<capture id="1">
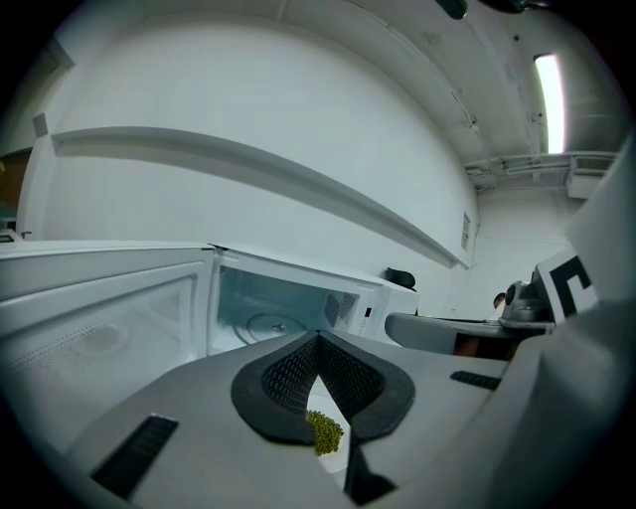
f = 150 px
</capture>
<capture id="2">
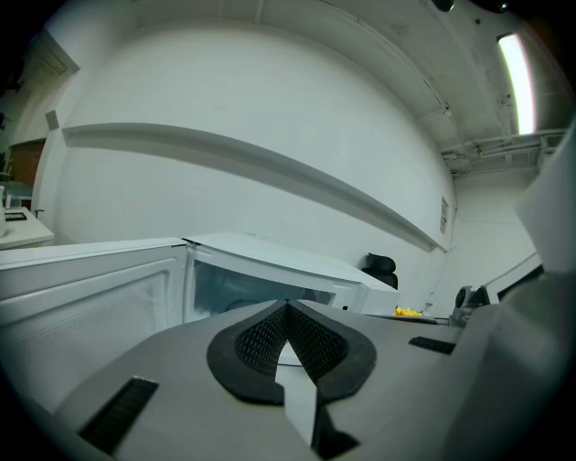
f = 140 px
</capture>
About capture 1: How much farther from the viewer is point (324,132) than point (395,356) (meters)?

About 0.689 metres

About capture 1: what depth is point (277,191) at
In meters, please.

About 0.849 metres

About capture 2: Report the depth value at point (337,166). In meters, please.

About 0.840 metres

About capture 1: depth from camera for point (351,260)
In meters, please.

About 1.119 metres

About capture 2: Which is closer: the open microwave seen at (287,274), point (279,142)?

The open microwave seen at (287,274)

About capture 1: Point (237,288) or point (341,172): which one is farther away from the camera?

Point (341,172)

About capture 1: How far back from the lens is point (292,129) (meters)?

About 0.685 metres

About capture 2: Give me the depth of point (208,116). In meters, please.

About 0.593 metres

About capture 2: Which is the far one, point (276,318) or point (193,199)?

Point (193,199)

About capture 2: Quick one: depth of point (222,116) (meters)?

About 0.617 metres

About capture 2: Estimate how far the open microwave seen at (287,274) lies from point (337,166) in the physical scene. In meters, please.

About 0.855 metres

